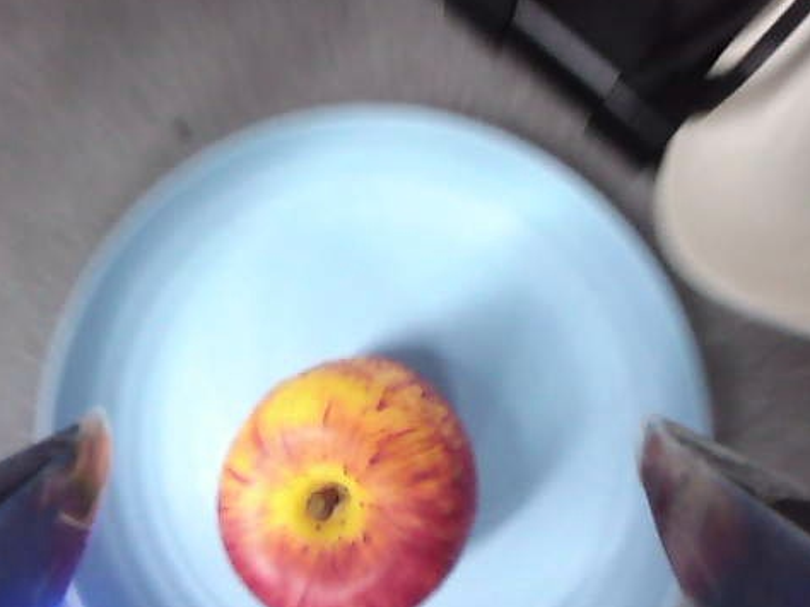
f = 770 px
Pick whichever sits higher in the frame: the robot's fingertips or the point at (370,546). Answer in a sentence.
The robot's fingertips are higher in the frame.
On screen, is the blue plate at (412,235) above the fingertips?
Yes.
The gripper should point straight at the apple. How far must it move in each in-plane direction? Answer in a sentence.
Depth aside, aligning with the apple needs a move of 0.7 cm to the left and 3.1 cm down.
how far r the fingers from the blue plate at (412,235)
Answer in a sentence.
Measured from the fingertips, the blue plate is 12.6 cm away.
